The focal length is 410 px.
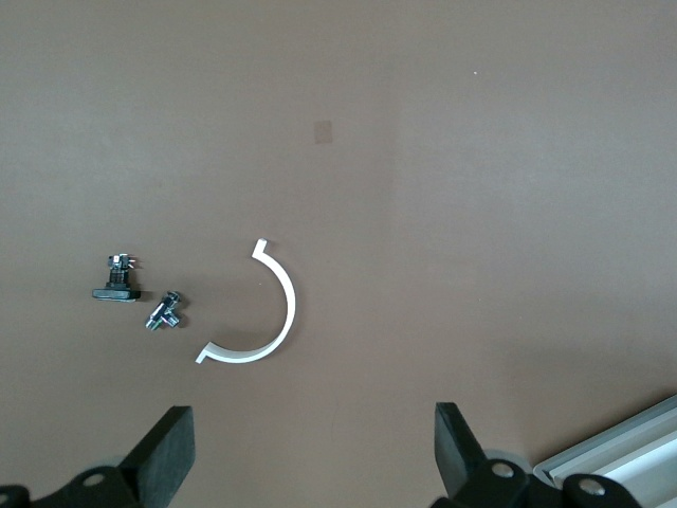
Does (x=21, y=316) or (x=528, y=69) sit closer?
(x=528, y=69)

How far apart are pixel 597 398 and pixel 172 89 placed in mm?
730

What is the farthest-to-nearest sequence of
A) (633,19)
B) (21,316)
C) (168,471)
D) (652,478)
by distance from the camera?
(21,316), (633,19), (652,478), (168,471)

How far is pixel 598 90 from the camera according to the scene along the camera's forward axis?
1.758ft

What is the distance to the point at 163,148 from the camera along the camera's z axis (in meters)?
0.552

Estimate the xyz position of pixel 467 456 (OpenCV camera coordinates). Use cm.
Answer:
(3.5, 5.5, 11.4)

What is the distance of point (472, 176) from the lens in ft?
1.807

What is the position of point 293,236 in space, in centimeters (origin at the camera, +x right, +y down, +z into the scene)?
(-6.6, -3.0, 56.3)

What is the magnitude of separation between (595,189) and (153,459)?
606 millimetres

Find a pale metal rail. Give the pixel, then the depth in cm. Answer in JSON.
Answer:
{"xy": [614, 451], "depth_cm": 55.0}

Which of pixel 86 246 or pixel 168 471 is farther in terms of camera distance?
pixel 86 246

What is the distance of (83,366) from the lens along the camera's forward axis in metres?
0.588

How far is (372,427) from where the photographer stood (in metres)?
0.593

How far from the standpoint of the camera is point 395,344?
0.578 meters

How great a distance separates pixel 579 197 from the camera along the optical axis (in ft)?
1.811

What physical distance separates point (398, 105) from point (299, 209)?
19.0cm

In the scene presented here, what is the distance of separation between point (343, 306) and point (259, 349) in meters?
0.133

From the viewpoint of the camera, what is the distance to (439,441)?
142 mm
